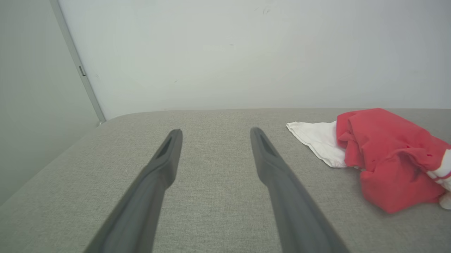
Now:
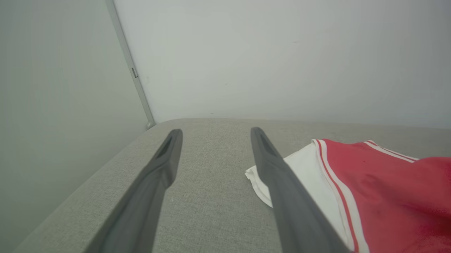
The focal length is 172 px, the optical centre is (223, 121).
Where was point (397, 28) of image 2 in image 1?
[306, 35]
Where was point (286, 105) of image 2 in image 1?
[230, 98]
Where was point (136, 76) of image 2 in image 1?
[84, 74]
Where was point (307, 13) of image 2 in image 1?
[239, 21]
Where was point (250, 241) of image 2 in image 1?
[187, 185]
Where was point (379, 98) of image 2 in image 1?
[298, 90]
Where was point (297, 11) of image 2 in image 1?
[232, 19]
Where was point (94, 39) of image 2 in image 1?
[38, 36]
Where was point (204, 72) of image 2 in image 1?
[155, 69]
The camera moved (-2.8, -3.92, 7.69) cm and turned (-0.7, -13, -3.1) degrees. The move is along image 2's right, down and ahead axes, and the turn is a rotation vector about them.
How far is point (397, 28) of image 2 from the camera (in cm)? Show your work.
Match in image 1: (306, 35)
Lens distortion: too large to triangulate
Estimated depth ≈ 38.8 cm
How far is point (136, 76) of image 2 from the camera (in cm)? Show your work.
Match in image 1: (84, 74)
Lens distortion: small
Corrected for the turn = (84, 74) rotated by (0.7, 13, 3.1) degrees = (141, 73)
Disparity in x = 141 - 136 = 5 px, too small to triangulate
Estimated depth ≈ 65.5 cm
